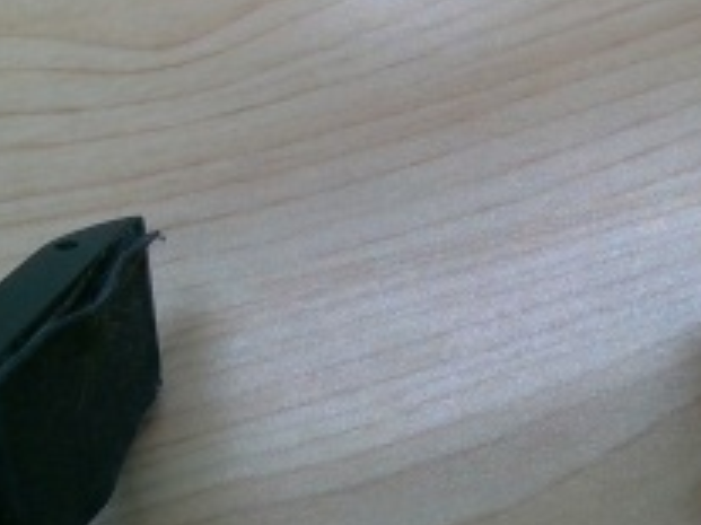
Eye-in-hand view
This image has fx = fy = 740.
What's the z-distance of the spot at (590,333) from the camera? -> I'd estimate 10.1 centimeters.
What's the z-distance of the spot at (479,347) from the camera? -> I'd estimate 10.1 centimeters.
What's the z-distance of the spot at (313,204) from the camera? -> I'd estimate 11.1 centimeters.
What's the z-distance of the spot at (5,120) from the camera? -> I'd estimate 12.0 centimeters.
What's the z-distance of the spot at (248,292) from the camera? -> I'd estimate 10.6 centimeters.
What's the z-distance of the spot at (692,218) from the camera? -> I'd estimate 10.7 centimeters.
